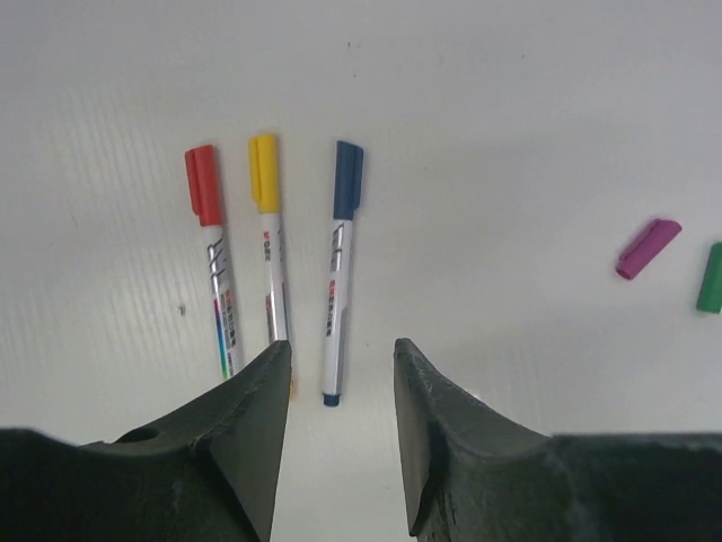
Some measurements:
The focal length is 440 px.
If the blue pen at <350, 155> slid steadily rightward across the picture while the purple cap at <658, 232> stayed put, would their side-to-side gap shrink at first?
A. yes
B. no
A. yes
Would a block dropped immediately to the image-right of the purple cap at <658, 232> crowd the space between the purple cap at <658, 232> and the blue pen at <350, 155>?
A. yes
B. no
B. no
